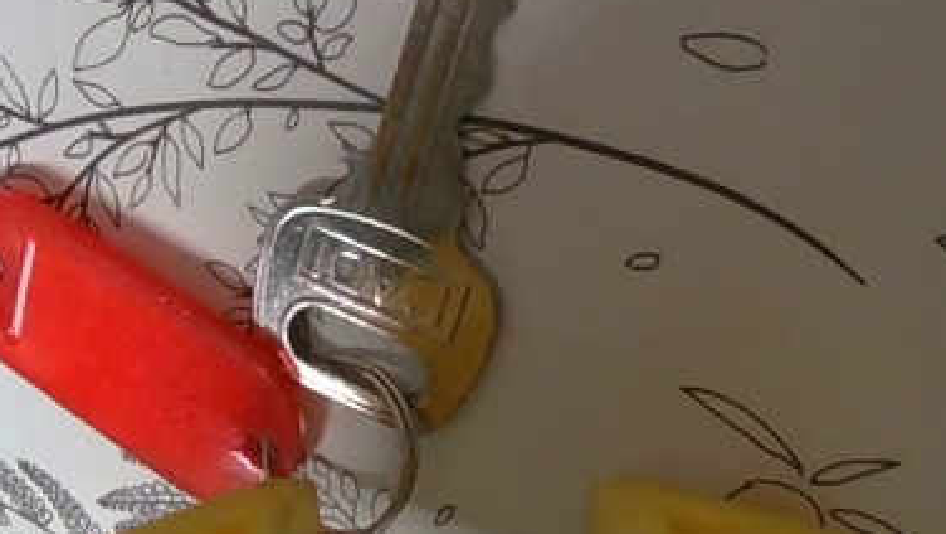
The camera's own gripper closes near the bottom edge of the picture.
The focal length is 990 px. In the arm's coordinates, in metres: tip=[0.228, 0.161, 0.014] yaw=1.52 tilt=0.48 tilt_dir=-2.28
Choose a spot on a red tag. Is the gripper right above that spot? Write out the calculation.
Red tag: pixel (124, 348)
Where the gripper would land: (473, 499)
Offset right in the picture ≈ -0.039 m
Offset up in the picture ≈ 0.012 m
Picture right, in the arm's axes = (cos(yaw), sin(yaw)) = (cos(1.52), sin(1.52)) = (0.051, 0.999)
Picture up, in the arm's axes = (-sin(yaw), cos(yaw)) = (-0.999, 0.051)
Move = offset right × picture right + offset up × picture up = -0.039 × (0.051, 0.999) + 0.012 × (-0.999, 0.051) = (-0.014, -0.038) m
Goal = tip + move = (0.228, 0.161) + (-0.014, -0.038) = (0.214, 0.123) m
Distance to move = √((-0.014)² + (-0.038)²) = 0.040 m
Lined up (within 0.02 m)? 0.040 ≥ 0.02, so no
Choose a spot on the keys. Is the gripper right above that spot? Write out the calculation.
Keys: pixel (401, 197)
Where the gripper would land: (473, 499)
Offset right in the picture ≈ -0.006 m
Offset up in the picture ≈ 0.031 m
Picture right, in the arm's axes = (cos(yaw), sin(yaw)) = (cos(1.52), sin(1.52)) = (0.051, 0.999)
Picture up, in the arm's axes = (-sin(yaw), cos(yaw)) = (-0.999, 0.051)
Move = offset right × picture right + offset up × picture up = -0.006 × (0.051, 0.999) + 0.031 × (-0.999, 0.051) = (-0.031, -0.004) m
Goal = tip + move = (0.228, 0.161) + (-0.031, -0.004) = (0.197, 0.157) m
Distance to move = √((-0.031)² + (-0.004)²) = 0.031 m
Lined up (within 0.02 m)? 0.031 ≥ 0.02, so no
